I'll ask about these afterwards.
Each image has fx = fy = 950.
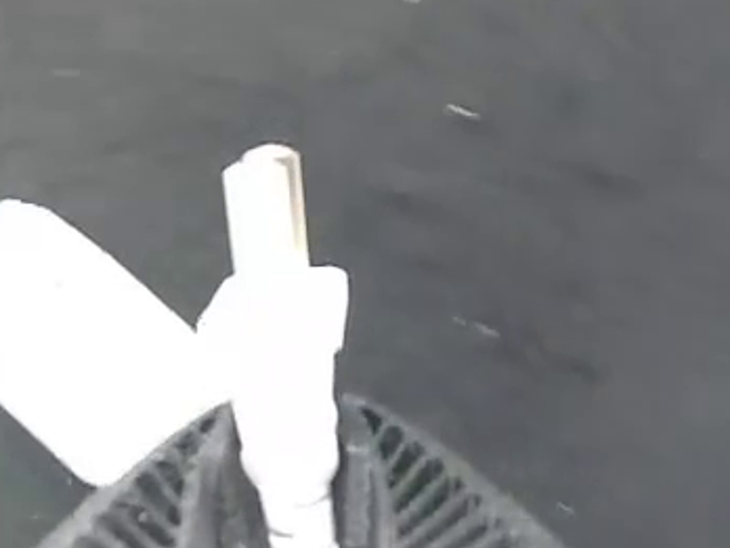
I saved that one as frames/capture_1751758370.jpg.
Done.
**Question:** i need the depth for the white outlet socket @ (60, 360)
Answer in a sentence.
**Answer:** I'd estimate 15.9 cm.

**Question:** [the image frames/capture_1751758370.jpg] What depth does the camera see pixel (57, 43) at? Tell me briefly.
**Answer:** About 19.3 cm from the camera.

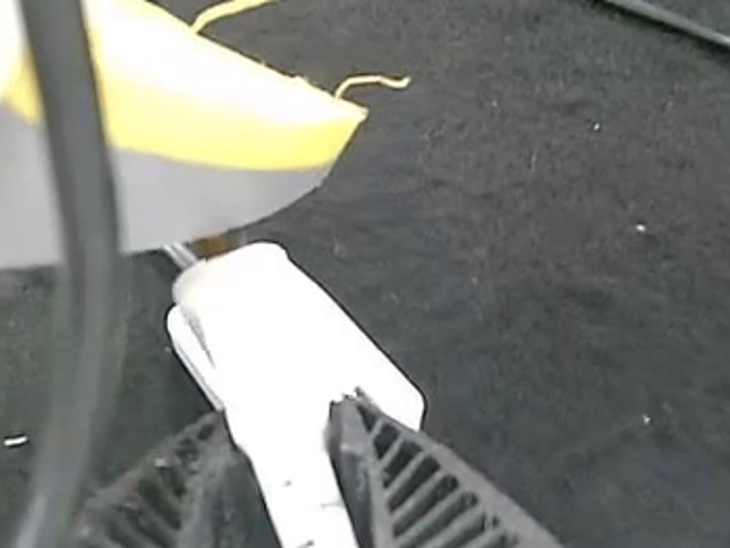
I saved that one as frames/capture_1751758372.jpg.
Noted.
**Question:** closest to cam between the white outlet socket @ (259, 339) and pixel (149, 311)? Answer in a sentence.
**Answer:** The white outlet socket @ (259, 339) is the nearer one.

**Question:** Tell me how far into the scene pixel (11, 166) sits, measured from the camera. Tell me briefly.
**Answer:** 8.9 cm, roughly.

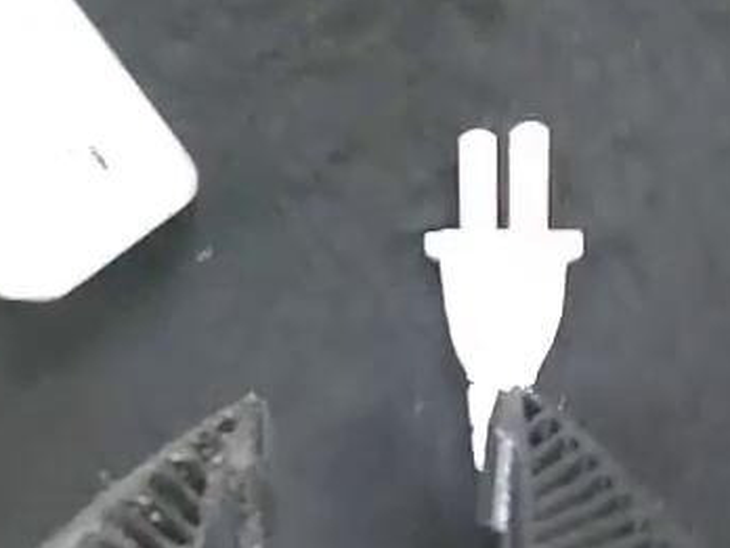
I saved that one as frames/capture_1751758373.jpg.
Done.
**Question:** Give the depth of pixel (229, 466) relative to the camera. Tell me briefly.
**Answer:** Around 11.0 cm.

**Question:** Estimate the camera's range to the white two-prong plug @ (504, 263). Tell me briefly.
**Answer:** About 14.8 cm from the camera.

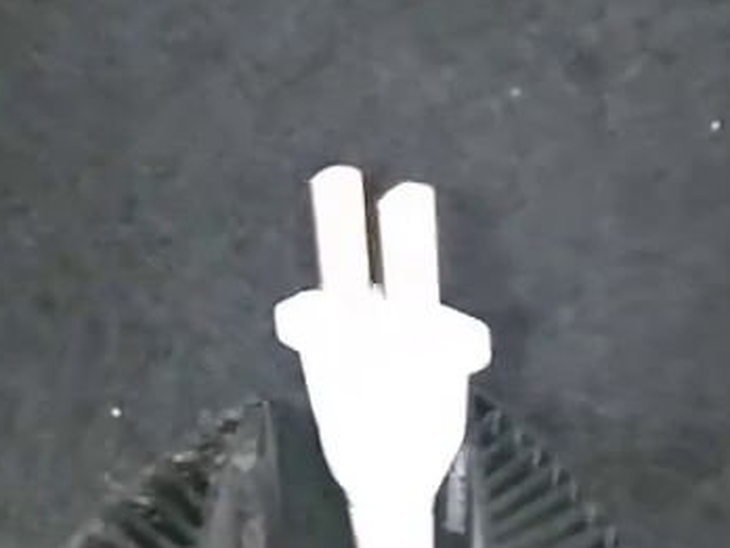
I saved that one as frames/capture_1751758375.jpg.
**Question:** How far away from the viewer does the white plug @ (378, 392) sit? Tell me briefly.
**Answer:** About 10.1 cm from the camera.

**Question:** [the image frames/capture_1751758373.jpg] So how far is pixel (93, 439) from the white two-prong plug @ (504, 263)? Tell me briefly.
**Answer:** About 6.9 cm, straight-line.

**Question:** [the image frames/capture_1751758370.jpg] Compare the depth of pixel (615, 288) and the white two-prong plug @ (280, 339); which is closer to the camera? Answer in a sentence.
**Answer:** It looks like the white two-prong plug @ (280, 339) is nearer.

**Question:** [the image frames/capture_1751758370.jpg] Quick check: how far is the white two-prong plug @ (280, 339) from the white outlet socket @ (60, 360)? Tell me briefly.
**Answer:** Approximately 6.0 cm.

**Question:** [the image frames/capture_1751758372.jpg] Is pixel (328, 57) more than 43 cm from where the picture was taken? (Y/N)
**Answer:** N.

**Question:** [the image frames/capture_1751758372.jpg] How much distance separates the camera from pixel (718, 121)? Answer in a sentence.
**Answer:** Its depth is about 24.0 cm.

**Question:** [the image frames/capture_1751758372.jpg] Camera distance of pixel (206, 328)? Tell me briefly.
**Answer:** Close to 17.5 cm.

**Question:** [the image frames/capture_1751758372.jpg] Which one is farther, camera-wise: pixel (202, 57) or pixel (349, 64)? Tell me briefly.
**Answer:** Looks like pixel (349, 64).

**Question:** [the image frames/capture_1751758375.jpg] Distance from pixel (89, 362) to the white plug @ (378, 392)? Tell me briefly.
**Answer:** Straight line: 3.6 cm.

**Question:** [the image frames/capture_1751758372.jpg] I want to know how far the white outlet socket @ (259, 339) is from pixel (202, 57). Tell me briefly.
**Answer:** About 7.7 cm apart.

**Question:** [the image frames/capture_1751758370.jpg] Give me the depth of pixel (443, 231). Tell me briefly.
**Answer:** Around 19.4 cm.

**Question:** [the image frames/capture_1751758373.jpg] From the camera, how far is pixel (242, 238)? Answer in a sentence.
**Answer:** I'd estimate 14.8 cm.

